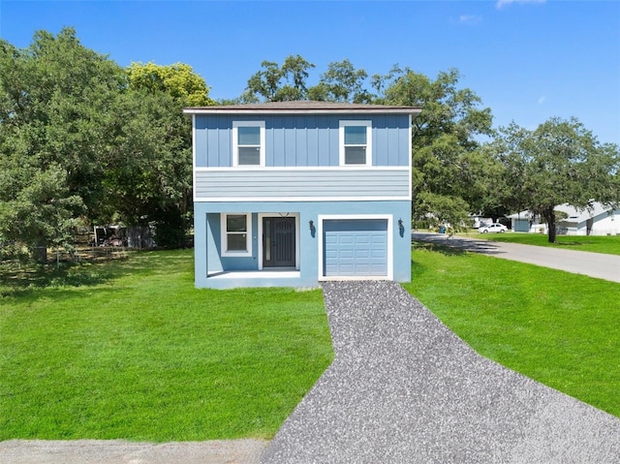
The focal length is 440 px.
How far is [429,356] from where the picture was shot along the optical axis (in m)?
7.40

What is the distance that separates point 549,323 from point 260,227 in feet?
29.3

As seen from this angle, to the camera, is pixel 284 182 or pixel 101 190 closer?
pixel 284 182

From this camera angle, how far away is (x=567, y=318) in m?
9.94

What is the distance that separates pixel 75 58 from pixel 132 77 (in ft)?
44.0

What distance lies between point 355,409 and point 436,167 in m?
20.6

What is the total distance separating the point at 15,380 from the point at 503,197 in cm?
3342

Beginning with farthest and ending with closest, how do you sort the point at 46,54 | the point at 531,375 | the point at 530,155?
the point at 530,155 → the point at 46,54 → the point at 531,375

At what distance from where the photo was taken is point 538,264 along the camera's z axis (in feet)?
62.2

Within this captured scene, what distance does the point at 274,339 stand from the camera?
330 inches

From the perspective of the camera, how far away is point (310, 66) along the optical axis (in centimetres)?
3409

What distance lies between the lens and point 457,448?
15.8ft

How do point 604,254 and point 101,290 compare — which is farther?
point 604,254

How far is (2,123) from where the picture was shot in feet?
54.9

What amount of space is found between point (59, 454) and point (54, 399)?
142 cm

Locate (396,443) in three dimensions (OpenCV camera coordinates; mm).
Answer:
(960, 2338, 4906)

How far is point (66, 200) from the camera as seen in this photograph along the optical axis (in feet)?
45.6

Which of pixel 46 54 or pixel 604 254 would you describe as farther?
pixel 604 254

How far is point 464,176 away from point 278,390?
22.7 meters

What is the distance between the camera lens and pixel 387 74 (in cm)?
2936

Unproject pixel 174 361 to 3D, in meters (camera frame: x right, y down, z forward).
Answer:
(-2.22, 2.13, 7.27)

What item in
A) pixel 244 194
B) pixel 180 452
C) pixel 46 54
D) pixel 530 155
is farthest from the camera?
pixel 530 155

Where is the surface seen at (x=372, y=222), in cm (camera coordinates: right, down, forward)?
(193, -30, 1369)
